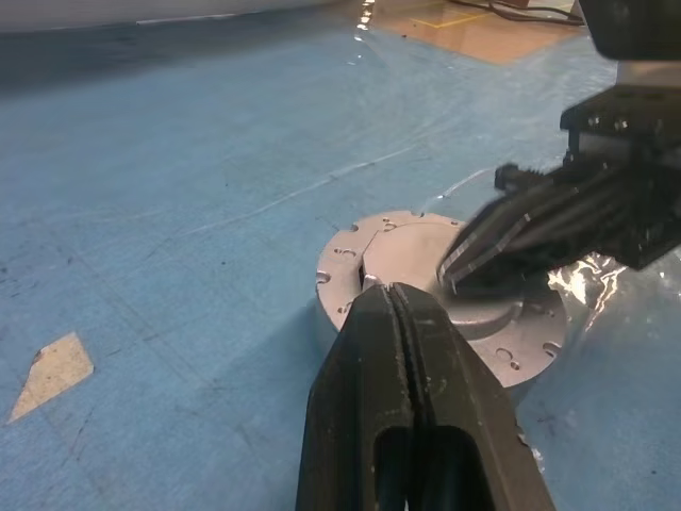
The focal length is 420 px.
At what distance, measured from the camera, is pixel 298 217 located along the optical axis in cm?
24.4

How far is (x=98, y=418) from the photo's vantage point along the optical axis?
0.473 feet

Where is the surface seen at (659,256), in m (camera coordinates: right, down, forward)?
(0.117, -0.002, 0.153)

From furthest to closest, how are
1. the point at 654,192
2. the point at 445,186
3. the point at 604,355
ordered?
the point at 445,186 > the point at 604,355 > the point at 654,192

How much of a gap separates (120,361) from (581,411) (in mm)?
180

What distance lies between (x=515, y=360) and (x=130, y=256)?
0.181 metres

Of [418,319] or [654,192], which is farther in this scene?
[654,192]

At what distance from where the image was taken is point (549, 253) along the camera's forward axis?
0.439 ft

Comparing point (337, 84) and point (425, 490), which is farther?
point (337, 84)

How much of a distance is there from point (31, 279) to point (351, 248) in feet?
0.493

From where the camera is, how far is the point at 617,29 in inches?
5.24

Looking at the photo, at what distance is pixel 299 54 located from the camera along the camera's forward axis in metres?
0.486

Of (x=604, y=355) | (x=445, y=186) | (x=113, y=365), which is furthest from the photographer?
(x=445, y=186)

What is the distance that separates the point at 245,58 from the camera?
1.510 ft

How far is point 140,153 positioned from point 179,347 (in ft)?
0.576

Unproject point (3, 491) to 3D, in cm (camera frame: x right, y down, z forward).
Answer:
(-10.2, 7.0, 12.6)

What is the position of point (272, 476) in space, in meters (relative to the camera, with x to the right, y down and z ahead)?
(-0.022, 0.070, 0.135)

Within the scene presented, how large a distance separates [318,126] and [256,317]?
20.6 centimetres

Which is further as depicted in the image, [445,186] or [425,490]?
[445,186]

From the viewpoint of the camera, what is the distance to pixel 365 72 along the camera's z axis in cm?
45.3

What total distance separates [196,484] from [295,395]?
0.044 meters

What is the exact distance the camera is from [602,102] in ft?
0.477

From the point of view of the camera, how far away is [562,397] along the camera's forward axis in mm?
164
